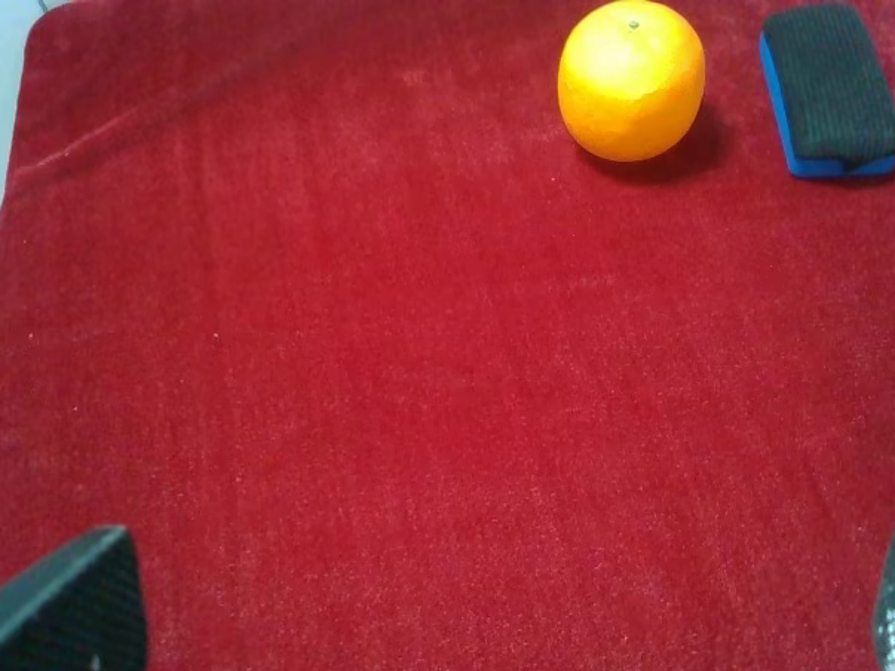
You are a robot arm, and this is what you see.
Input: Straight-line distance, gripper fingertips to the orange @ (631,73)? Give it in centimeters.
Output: About 36.0 centimeters.
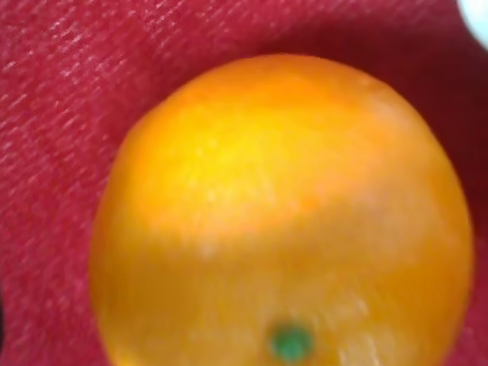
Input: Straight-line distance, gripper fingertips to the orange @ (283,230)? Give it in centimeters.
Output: About 2.0 centimeters.
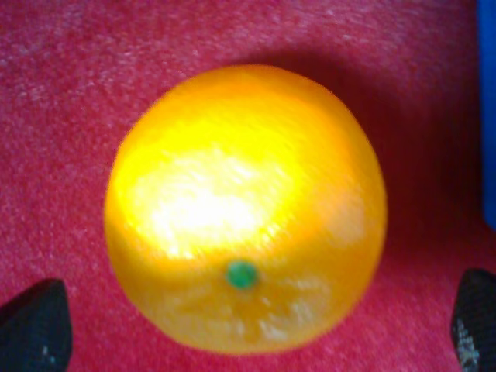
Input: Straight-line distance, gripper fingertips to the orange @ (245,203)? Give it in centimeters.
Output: About 3.8 centimeters.
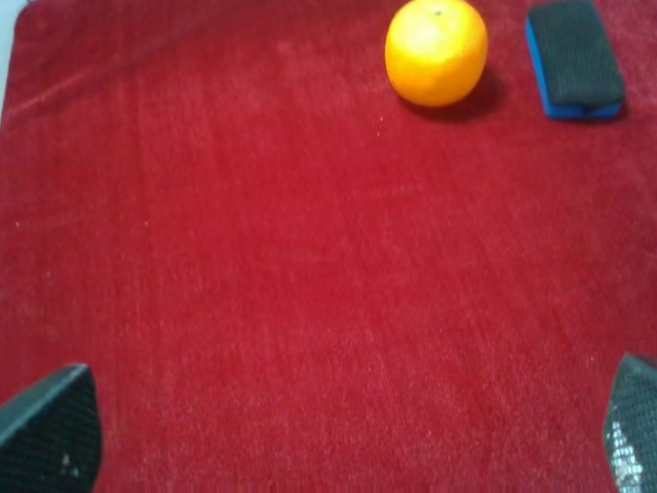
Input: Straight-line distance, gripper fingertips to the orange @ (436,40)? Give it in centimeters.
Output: About 36.2 centimeters.
